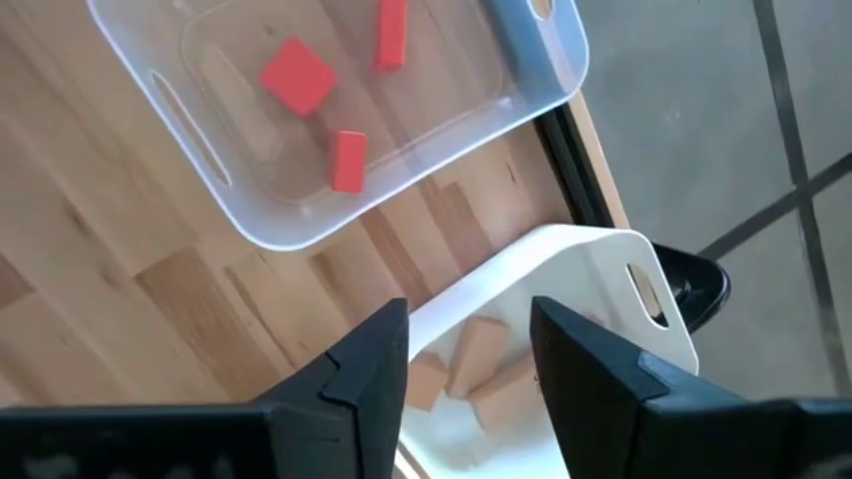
Going left to right through the image, is the red block @ (x=297, y=77) the first of the red block @ (x=297, y=77) and the pale natural-wood cube @ (x=486, y=334) you would count?

yes

To swap the places of the pale natural-wood cube @ (x=486, y=334) and the red block @ (x=297, y=77), which way in the image must the pale natural-wood cube @ (x=486, y=334) move, left or right?

left

Taking the top-left corner as the origin, which would have the maximum y pixel coordinate, the pale natural-wood cube @ (x=486, y=334) or the red bar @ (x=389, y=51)?

the pale natural-wood cube

